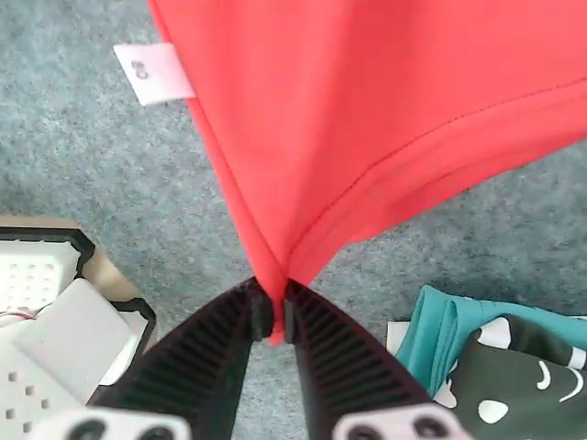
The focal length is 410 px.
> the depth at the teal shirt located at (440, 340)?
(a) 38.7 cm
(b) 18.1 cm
(b) 18.1 cm
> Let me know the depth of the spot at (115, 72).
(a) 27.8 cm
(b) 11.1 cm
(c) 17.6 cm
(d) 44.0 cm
(c) 17.6 cm
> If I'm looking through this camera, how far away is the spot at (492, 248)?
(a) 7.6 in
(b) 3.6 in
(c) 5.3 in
(a) 7.6 in
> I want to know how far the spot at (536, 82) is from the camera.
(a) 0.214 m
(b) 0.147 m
(b) 0.147 m
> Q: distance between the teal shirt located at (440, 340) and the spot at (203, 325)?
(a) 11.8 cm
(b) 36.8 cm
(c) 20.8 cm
(a) 11.8 cm
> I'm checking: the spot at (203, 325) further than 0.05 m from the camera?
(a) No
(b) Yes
(b) Yes
